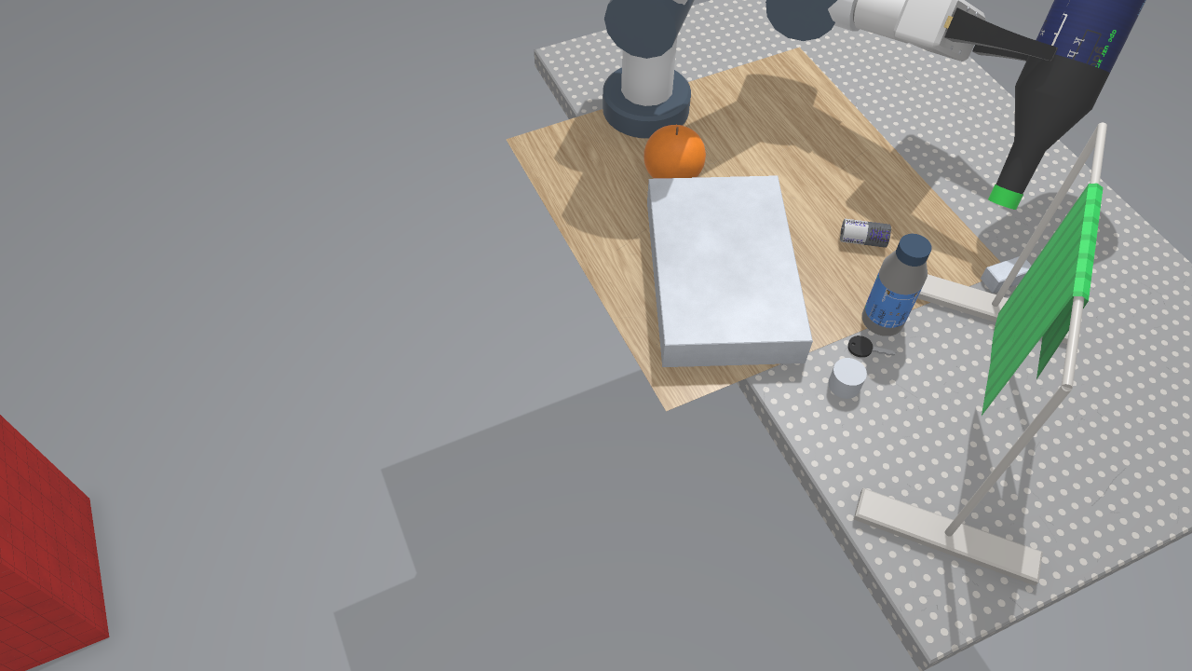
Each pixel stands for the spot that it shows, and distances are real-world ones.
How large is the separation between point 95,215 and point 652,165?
1.855 m

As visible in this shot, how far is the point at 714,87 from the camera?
116.4 cm

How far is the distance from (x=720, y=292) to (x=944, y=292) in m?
0.246

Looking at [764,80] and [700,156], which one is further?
[764,80]

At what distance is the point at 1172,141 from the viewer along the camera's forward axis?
2471 mm

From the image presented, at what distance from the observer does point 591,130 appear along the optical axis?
111.8 cm

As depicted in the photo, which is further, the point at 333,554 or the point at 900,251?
the point at 333,554

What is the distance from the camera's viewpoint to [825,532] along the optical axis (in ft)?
5.964

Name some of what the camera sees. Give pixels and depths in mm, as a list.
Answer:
- box (725, 273): 935 mm
- bottle (897, 286): 876 mm

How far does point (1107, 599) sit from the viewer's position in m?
1.740

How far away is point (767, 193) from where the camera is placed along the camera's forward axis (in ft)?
3.283

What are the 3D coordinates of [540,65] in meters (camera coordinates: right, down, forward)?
(-0.074, -0.359, 1.206)

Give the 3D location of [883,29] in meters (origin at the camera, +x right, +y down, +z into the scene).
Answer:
(0.312, -0.333, 0.983)

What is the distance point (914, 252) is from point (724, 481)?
1.100 meters

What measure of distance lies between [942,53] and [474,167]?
5.278 feet

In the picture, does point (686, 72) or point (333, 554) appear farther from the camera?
point (333, 554)

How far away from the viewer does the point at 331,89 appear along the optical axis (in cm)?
258.7

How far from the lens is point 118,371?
203.5 centimetres
